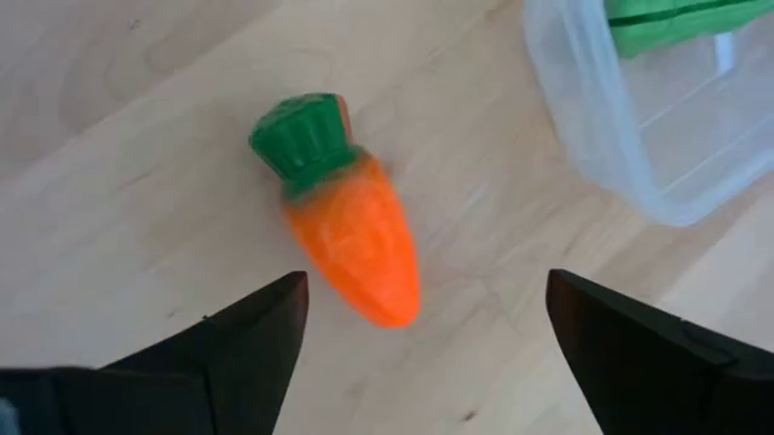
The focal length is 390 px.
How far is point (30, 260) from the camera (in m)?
0.130
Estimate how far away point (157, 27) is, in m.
0.132
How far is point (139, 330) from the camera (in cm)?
14.4
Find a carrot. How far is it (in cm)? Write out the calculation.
Pixel: (342, 204)
Endpoints: (297, 237), (393, 189)
Size in pixels = sqrt((393 - 297)**2 + (237 - 189)**2) = 107 px
Real size ~ 3.7 cm
Depth = focal length * real size / size in pixels = 390 * 3.7 / 107 = 13.5 cm
